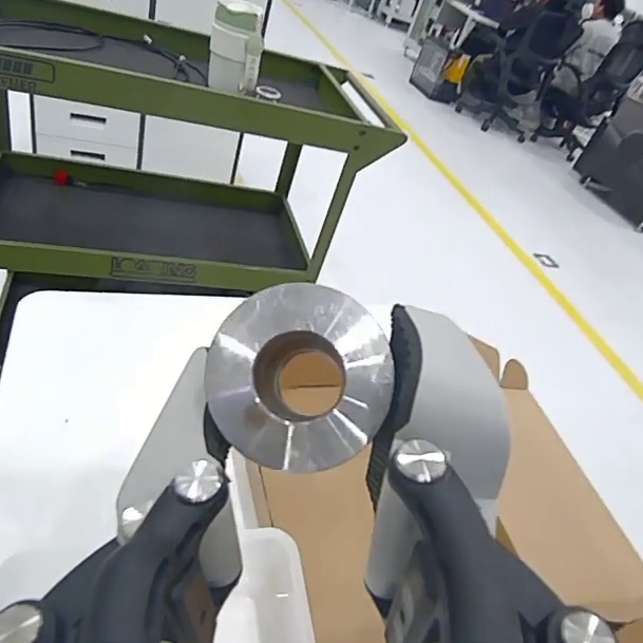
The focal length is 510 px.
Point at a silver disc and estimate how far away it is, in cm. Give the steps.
Location: (280, 324)
Opposite edges: (299, 283), (299, 472)
Span in the image = 472 - 283 = 189 px
True span: about 4.0 cm
Depth = focal length * true span / span in the image = 510 * 4.0 / 189 = 10.8 cm
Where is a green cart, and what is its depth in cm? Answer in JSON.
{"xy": [59, 223], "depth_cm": 99.0}
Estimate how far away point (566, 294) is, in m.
2.337
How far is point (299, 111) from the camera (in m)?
0.810
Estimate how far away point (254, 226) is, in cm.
119.4
